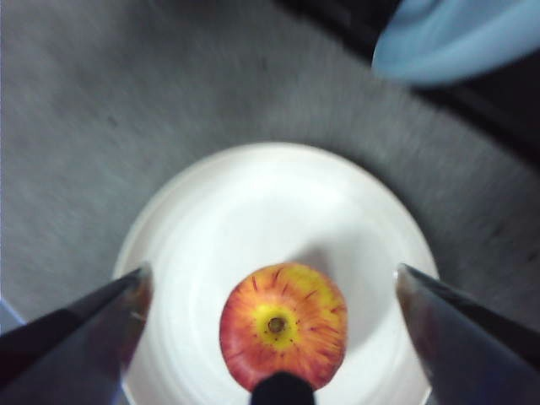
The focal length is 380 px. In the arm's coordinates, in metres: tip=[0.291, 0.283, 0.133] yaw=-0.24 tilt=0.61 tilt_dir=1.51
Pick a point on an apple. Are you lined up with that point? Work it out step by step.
Apple: at (283, 336)
Going straight down, the gripper lands at: (289, 279)
Gap right in the picture ~ -0.003 m
Gap up in the picture ~ -0.026 m
Picture right, in the arm's axes = (cos(yaw), sin(yaw)) = (cos(-0.24), sin(-0.24)) = (0.971, -0.238)
Picture up, in the arm's axes = (-sin(yaw), cos(yaw)) = (0.238, 0.971)
Move = gap right * picture right + gap up * picture up = -0.003 * (0.971, -0.238) + (-0.026) * (0.238, 0.971) = (-0.009, -0.025) m
New position = tip + move = (0.291, 0.283) + (-0.009, -0.025) = (0.282, 0.258) m
Length of the move = sqrt((-0.009)**2 + (-0.025)**2) = 0.027 m
Lined up (within 0.02 m)? 0.027 >= 0.02, so no
